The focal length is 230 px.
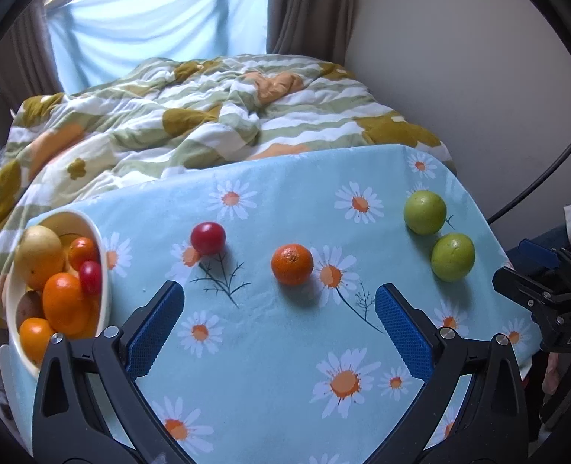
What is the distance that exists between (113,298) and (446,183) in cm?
45.3

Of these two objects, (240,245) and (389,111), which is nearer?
(240,245)

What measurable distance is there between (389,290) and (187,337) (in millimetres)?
164

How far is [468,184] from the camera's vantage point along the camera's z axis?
60.0 cm

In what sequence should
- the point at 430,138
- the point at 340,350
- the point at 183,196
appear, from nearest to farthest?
the point at 340,350, the point at 183,196, the point at 430,138

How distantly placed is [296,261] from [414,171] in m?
0.247

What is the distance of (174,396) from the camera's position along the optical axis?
0.461 ft

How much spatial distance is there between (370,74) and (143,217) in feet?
3.831

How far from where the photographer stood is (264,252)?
217 mm

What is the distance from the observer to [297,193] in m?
0.255

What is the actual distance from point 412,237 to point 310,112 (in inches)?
22.55

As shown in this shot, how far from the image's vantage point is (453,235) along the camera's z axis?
0.651 feet

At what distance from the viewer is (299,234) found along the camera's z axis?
230mm

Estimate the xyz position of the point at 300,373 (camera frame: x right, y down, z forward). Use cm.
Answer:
(1.3, 11.9, 16.5)

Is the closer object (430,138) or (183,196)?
(183,196)

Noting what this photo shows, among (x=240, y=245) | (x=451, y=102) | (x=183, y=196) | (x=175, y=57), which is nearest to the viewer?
(x=240, y=245)

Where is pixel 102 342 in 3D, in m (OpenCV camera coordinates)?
(-0.065, 0.041, 0.056)

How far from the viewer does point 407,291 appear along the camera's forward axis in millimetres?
209

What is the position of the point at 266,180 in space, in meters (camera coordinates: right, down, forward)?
(-0.022, -0.060, 0.261)

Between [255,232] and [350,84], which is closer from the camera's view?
[255,232]

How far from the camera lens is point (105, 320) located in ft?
0.441

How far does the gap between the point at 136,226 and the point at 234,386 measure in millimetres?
188

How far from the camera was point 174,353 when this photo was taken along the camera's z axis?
0.161 meters
